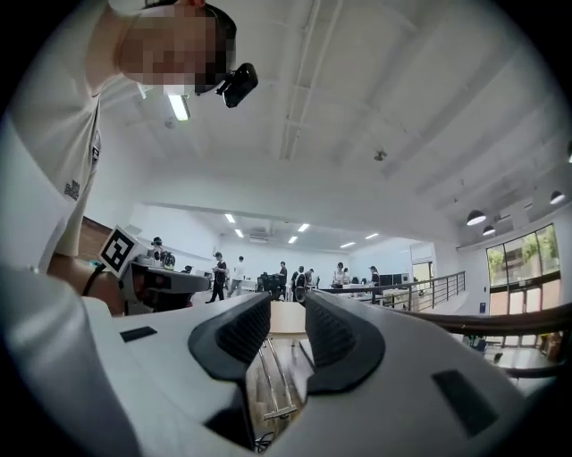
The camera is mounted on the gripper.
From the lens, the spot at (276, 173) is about 102.0 in away.
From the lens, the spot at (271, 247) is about 215.7 in away.
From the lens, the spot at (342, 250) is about 233.7 in away.
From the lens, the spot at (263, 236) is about 209.4 in away.
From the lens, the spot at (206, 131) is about 79.8 in away.
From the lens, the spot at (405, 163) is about 98.1 in away.
